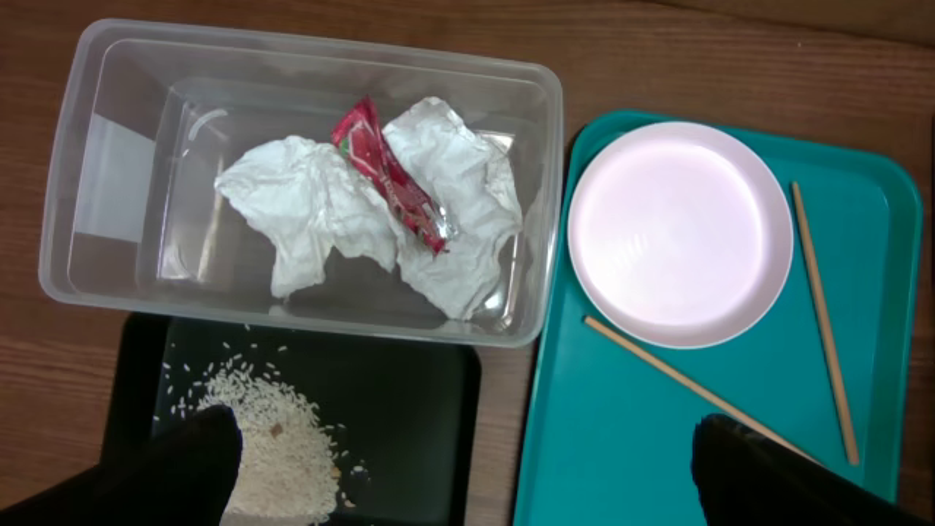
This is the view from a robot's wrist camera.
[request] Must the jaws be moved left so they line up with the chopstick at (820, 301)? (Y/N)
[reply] N
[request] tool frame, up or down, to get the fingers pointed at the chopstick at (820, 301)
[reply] down
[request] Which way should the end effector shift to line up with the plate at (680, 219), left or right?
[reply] right
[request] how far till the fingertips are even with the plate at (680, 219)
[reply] 31.4 cm
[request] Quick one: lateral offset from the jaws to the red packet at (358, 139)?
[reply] left: 8.5 cm
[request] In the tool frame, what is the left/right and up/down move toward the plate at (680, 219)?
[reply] right: 18.2 cm and down: 7.3 cm
